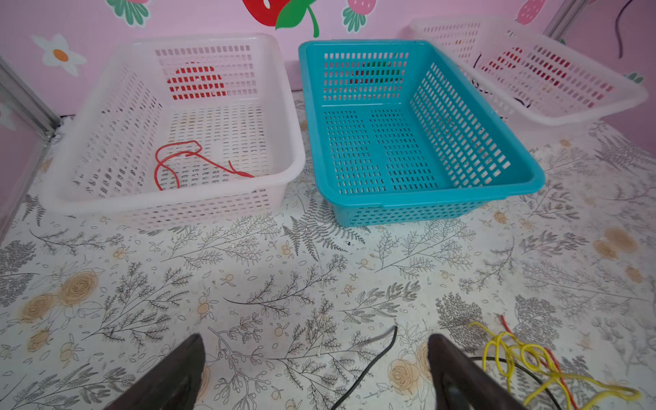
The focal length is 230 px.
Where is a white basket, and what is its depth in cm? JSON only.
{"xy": [203, 89], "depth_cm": 45.7}
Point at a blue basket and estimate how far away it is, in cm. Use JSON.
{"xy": [418, 152], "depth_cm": 42.3}
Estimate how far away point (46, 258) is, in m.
0.30
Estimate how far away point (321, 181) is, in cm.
24.2
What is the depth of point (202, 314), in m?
0.27
